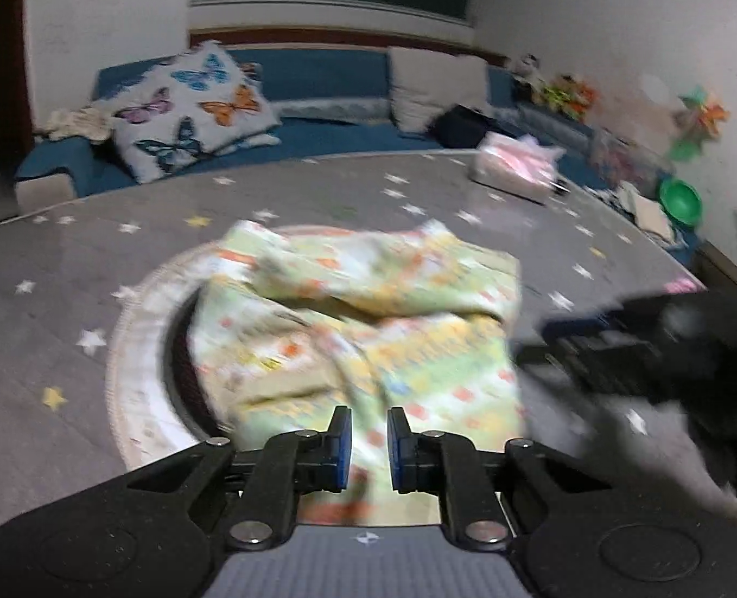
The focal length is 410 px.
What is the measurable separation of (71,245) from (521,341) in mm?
478

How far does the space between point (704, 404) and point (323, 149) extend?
1.542 meters

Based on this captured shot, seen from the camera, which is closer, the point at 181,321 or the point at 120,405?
the point at 120,405

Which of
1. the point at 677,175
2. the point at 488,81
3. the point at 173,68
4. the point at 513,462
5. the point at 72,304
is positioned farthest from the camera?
the point at 488,81

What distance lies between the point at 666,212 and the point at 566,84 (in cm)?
103.3

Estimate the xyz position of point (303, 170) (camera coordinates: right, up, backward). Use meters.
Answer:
(-0.092, 0.182, -0.545)

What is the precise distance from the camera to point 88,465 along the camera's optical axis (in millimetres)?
194

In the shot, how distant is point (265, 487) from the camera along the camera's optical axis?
2.84 inches

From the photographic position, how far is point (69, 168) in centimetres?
88.2

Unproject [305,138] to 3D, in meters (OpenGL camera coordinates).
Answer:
(-0.263, 0.674, -1.582)

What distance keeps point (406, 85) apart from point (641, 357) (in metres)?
1.990

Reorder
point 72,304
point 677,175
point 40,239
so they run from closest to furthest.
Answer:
point 72,304 < point 40,239 < point 677,175

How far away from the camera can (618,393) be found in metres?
0.175

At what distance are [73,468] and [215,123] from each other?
4.575 feet

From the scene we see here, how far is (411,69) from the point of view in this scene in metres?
1.791

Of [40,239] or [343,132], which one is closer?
[40,239]

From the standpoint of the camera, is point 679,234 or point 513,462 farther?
point 679,234

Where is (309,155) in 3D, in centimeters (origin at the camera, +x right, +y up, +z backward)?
(-22.4, 54.6, -145.0)

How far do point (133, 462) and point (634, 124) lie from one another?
8.039 feet

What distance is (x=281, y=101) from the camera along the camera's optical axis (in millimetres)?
1693

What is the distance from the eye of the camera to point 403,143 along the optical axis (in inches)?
66.21

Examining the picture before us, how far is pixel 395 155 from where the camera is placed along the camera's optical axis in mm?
638

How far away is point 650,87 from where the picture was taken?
1535mm
